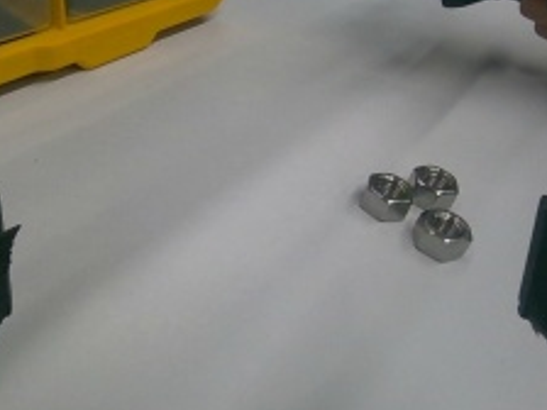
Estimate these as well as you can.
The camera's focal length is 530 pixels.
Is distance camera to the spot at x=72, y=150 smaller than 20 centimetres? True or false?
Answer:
False
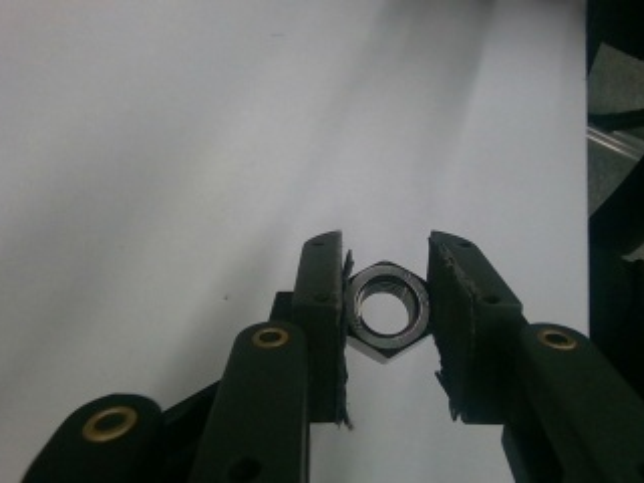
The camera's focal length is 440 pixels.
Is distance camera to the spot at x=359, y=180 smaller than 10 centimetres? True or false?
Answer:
False
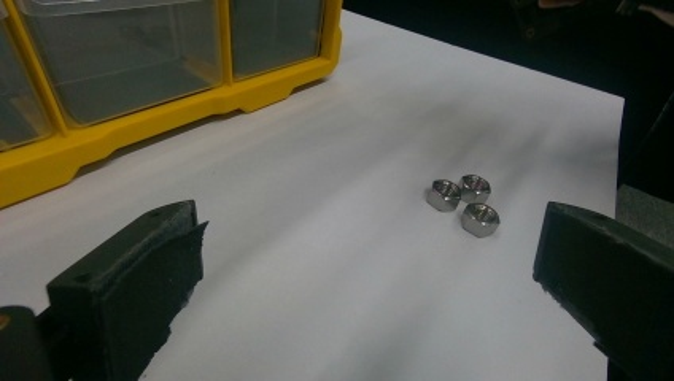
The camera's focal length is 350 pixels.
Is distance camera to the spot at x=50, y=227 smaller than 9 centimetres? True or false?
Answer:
False
